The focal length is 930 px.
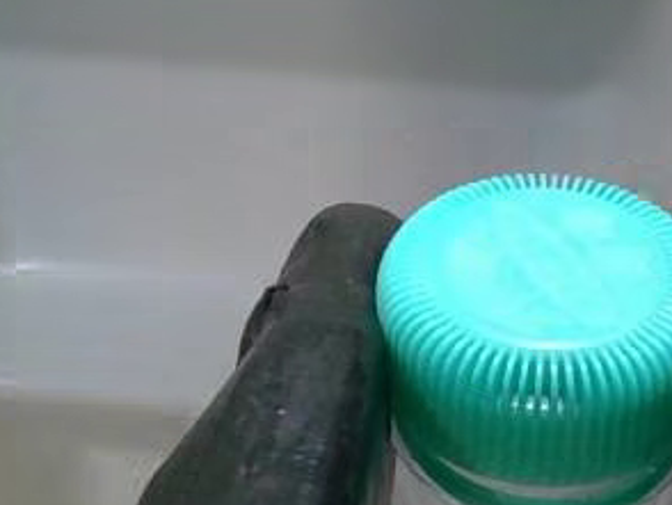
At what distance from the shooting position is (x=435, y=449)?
7.8 cm

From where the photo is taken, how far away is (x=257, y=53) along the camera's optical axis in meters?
0.345

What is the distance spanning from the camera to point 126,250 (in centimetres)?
40.6

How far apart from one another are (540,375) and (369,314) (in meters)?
0.016

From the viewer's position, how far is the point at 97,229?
404mm

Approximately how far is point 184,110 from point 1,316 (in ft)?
0.382

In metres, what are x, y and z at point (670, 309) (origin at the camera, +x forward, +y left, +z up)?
(0.074, -0.028, -0.005)

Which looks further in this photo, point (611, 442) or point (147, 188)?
point (147, 188)

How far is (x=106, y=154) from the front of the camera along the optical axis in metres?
0.384

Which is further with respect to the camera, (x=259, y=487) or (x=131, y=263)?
(x=131, y=263)

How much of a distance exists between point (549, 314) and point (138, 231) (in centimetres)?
34.2

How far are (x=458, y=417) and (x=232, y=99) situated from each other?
0.297 metres

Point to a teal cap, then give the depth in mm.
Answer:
[547,330], 73 mm

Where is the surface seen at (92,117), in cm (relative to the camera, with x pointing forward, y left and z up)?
(37.6, 9.5, 5.4)

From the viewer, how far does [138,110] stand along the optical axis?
14.54 inches

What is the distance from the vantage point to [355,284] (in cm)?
8.2

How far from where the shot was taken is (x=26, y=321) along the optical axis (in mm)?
392
